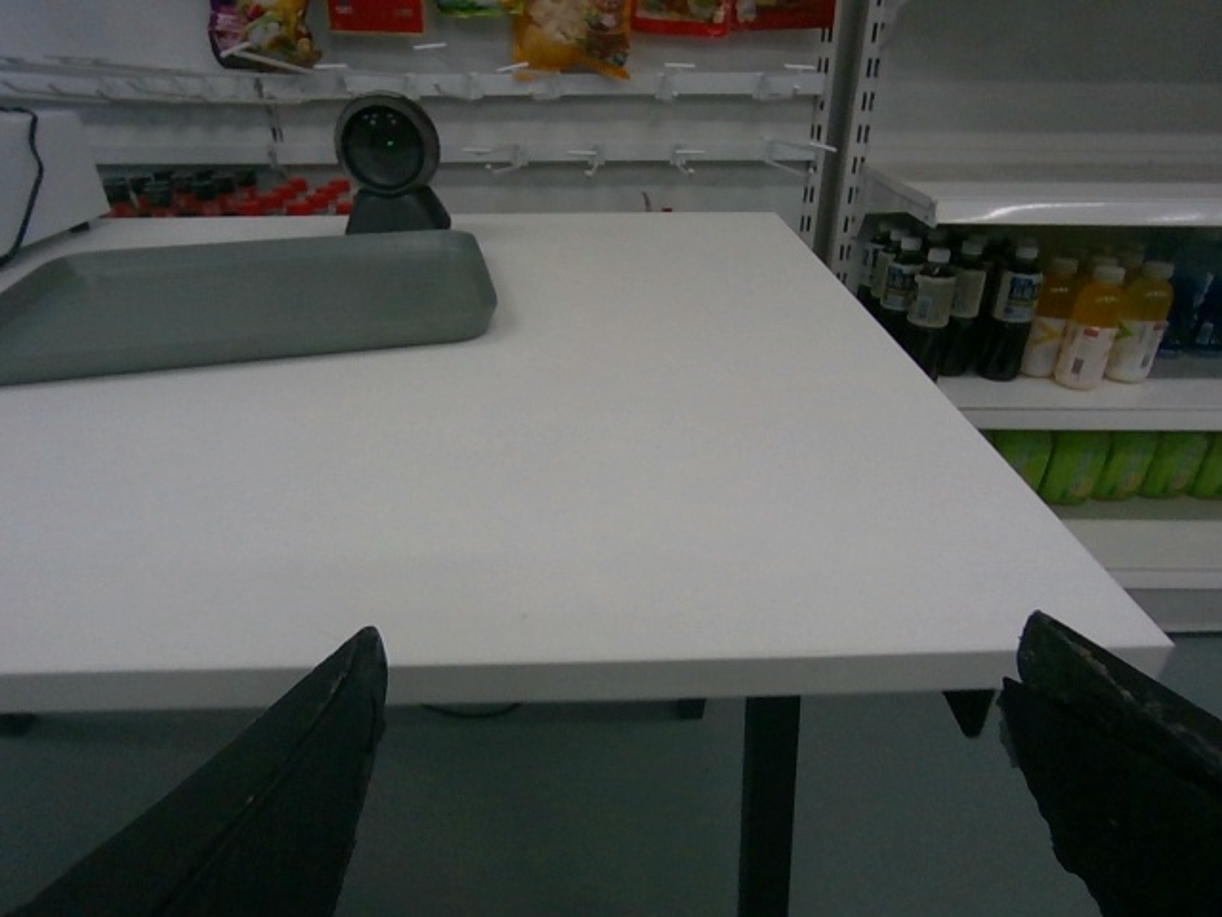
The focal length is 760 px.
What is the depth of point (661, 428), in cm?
42.1
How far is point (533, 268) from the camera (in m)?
0.69
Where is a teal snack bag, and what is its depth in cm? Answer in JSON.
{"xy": [1079, 449], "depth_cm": 130.4}
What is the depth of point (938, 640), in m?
0.27
